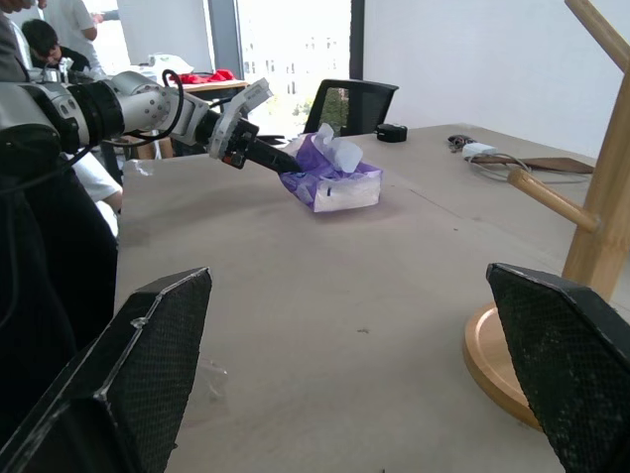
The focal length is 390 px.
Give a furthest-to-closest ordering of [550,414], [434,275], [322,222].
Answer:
[322,222]
[434,275]
[550,414]

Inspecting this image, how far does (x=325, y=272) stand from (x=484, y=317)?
14.1cm

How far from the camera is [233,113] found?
0.478m

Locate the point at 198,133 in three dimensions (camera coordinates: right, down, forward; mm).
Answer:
(-147, -131, 491)

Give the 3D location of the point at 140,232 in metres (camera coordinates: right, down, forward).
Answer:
(-0.199, -0.004, 0.441)

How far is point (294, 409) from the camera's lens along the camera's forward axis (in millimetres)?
235

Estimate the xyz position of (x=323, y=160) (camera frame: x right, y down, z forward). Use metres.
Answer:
(0.011, -0.095, 0.486)

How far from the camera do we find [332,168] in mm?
471

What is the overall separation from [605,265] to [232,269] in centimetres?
28.6

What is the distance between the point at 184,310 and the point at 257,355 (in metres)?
0.202

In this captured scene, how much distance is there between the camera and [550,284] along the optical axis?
7.8 centimetres

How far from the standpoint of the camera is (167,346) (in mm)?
74

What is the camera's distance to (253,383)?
252mm

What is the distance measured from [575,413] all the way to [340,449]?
169mm

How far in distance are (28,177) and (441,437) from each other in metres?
0.405

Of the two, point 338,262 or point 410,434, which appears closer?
point 410,434

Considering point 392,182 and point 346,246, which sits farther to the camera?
point 392,182

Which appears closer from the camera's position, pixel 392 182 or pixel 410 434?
pixel 410 434

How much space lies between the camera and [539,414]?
0.265 ft

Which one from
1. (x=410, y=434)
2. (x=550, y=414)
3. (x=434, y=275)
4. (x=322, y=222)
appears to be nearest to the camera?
(x=550, y=414)

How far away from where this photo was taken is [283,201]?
1.677 ft

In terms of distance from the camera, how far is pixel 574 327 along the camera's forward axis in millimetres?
69

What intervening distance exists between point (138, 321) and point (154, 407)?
15 millimetres
